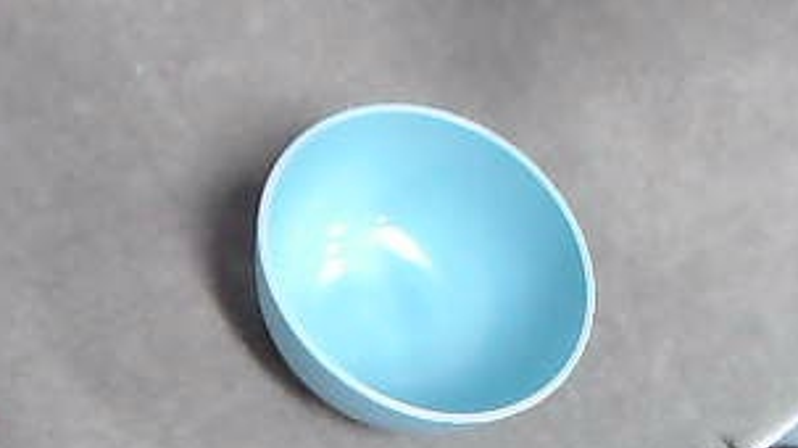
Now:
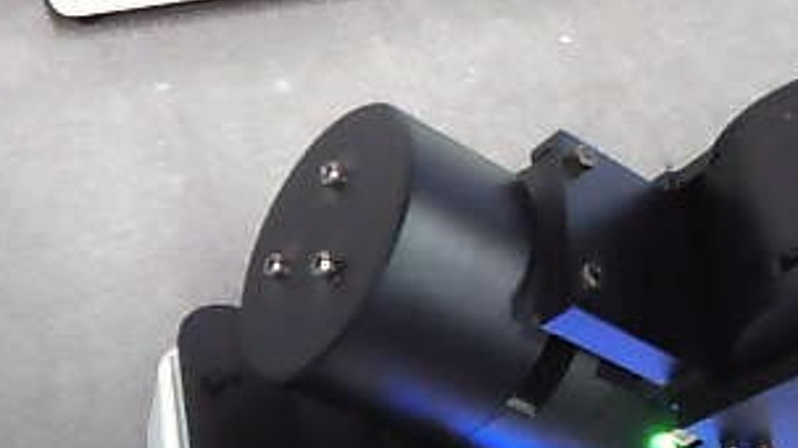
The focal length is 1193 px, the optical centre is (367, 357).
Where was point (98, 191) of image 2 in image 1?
out of view
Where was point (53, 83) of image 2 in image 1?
out of view
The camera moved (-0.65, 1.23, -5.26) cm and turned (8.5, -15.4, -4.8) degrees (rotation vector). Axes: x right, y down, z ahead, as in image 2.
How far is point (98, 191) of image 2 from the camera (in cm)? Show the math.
Same point in image 1: out of view, so can't triangulate
Depth by eye ~ 50.7 cm
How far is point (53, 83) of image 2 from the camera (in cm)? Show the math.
Same point in image 1: out of view, so can't triangulate
Depth by eye ~ 53.2 cm
